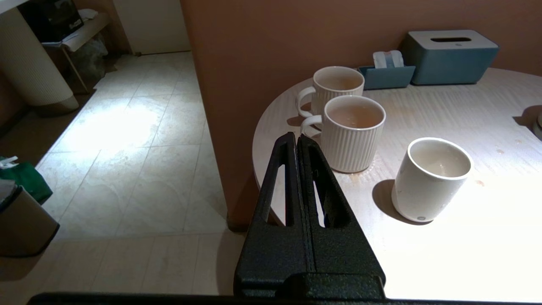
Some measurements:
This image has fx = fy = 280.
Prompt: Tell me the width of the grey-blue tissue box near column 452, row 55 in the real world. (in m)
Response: About 0.132 meters, judging by the image.

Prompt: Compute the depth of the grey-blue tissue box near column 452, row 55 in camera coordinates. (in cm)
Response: It's roughly 61.3 centimeters from the lens.

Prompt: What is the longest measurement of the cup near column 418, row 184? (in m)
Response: Best guess, 0.117 meters.

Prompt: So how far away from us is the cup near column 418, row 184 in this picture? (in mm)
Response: Somewhere near 341 millimeters.

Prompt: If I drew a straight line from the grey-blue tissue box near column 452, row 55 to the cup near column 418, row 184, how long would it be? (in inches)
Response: 17.3 inches

